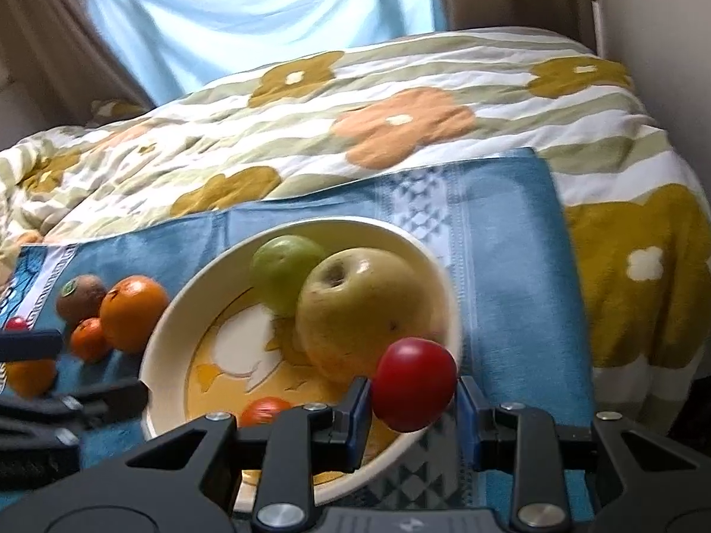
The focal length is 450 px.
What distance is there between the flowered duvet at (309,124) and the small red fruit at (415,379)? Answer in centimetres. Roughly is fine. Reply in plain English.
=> They're about 89 centimeters apart.
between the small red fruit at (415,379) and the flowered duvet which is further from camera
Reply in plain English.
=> Probably the flowered duvet.
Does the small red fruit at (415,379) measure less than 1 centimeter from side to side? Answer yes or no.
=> no
